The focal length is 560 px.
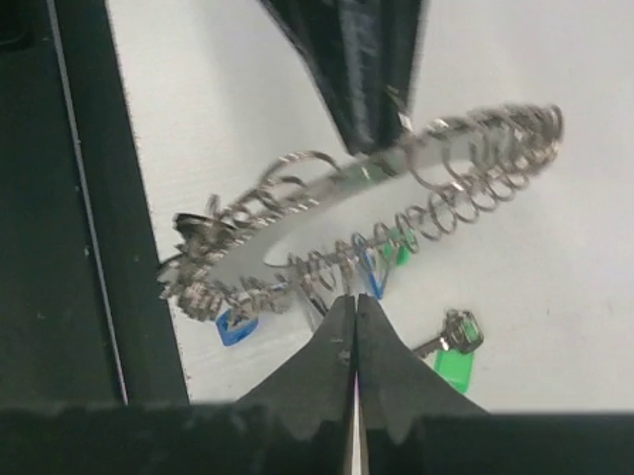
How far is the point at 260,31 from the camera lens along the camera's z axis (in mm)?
380

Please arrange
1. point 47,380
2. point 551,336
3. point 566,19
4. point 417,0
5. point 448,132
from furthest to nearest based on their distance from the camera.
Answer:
point 566,19
point 551,336
point 47,380
point 448,132
point 417,0

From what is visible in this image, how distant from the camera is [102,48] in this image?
37.5 cm

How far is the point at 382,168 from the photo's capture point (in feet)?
0.477

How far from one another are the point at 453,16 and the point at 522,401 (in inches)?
10.57

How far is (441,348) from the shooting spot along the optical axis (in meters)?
0.331

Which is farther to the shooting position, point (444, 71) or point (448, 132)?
point (444, 71)

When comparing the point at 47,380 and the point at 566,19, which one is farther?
the point at 566,19

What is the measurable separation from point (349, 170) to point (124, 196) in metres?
0.239

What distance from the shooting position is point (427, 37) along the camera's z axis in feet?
1.264

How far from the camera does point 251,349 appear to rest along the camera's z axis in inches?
12.92

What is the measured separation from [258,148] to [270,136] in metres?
0.011

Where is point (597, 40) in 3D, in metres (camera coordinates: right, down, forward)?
(0.208, -0.146, 0.393)

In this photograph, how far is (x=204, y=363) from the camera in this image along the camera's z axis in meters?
0.325

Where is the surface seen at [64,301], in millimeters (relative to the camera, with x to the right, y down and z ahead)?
(-144, 37, 327)

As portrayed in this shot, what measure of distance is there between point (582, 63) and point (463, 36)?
90mm

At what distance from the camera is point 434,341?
0.332m

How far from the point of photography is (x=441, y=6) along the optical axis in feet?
1.287

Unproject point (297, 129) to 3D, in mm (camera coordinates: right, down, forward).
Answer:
(-12, -70, 363)

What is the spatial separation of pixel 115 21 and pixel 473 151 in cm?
31.0

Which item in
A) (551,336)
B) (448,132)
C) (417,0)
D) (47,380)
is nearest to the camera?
(417,0)

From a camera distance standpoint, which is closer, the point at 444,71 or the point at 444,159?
the point at 444,159

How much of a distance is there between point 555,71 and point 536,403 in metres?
0.231
